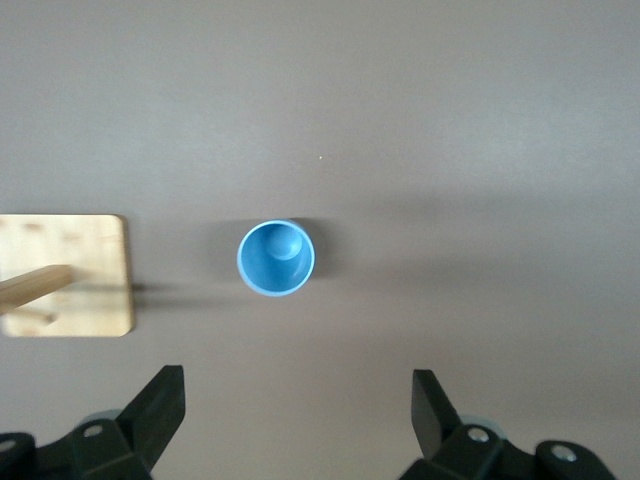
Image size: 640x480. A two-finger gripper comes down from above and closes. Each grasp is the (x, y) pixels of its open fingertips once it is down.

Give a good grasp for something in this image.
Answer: [[287, 212], [307, 283]]

